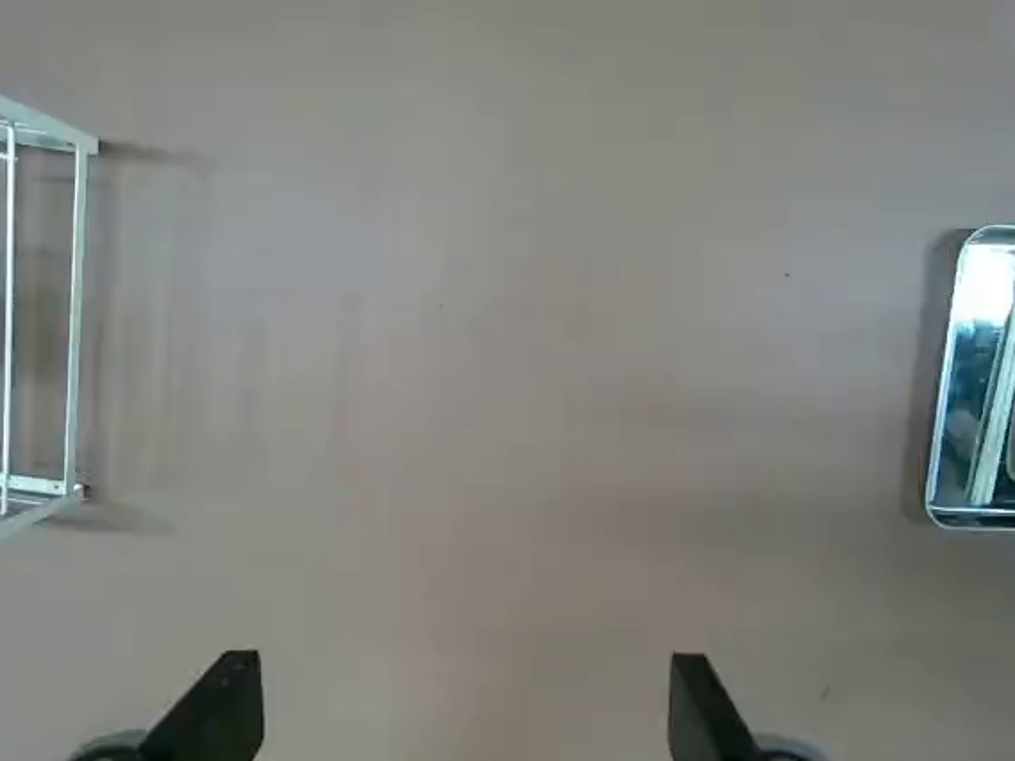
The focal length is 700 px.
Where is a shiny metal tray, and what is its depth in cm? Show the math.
Position in the image: (1001, 456)
Edge pixels: (1000, 225), (1000, 527)
Size in pixels = 527 - 225 = 302 px
Actual size: about 26.8 cm
Distance from the camera = focal length * actual size / size in pixels = 700 * 26.8 / 302 = 62.1 cm
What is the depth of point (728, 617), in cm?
64.5
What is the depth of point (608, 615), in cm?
64.4
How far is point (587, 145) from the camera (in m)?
0.582
